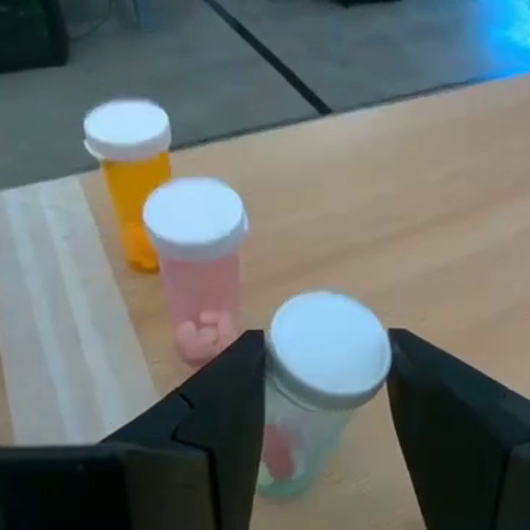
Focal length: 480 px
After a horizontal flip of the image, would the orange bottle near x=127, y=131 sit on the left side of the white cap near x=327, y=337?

No.

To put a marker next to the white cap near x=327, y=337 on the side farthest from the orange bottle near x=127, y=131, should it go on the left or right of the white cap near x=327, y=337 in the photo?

Right.

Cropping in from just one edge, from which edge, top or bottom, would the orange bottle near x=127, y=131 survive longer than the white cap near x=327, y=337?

Bottom.

